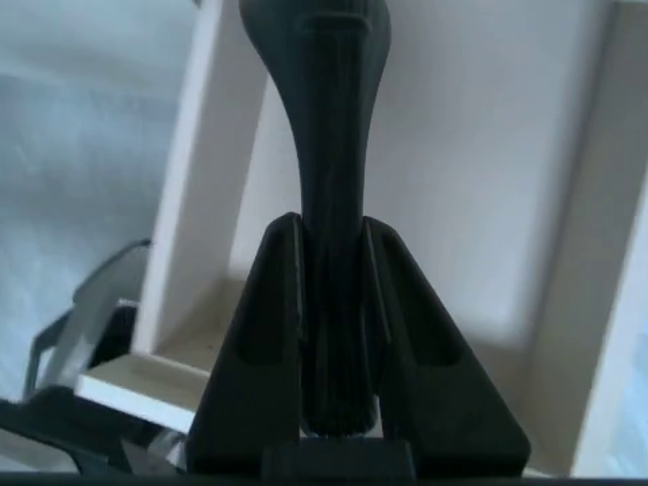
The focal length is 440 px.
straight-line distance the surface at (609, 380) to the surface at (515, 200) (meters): 0.202
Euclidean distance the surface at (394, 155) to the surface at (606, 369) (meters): 0.269
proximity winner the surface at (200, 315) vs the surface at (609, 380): surface at (609, 380)
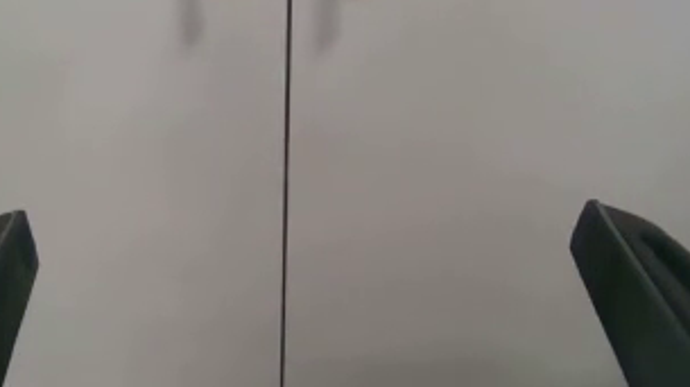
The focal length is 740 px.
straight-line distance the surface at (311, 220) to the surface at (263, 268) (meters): 0.057
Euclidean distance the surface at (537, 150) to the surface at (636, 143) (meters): 0.062
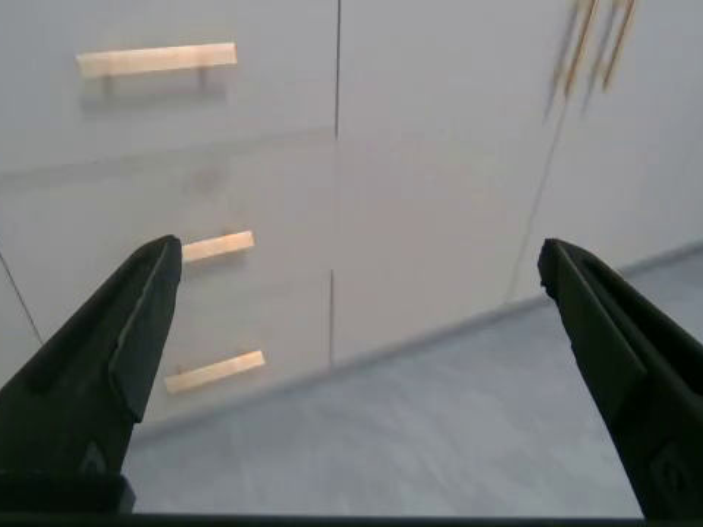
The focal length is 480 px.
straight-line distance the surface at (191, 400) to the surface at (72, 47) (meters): 0.562
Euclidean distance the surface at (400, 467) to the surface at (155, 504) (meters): 0.391
